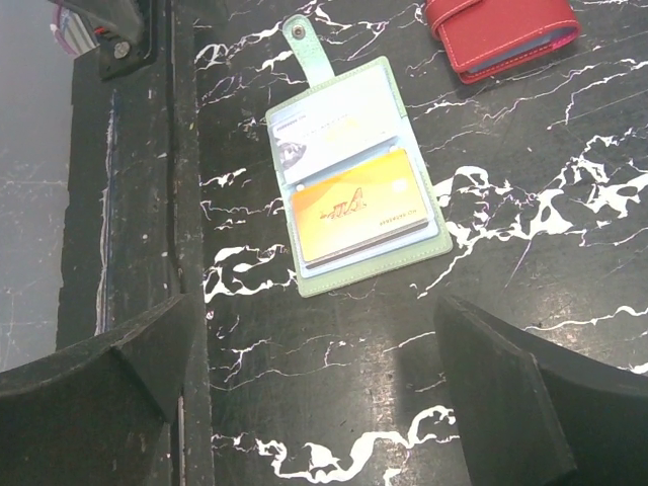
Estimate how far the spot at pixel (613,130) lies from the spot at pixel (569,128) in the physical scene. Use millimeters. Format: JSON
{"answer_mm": 23}
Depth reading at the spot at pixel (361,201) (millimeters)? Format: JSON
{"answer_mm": 293}
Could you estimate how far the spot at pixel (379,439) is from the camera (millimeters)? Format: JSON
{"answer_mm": 256}
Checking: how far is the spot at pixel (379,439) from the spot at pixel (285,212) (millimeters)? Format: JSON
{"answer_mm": 167}
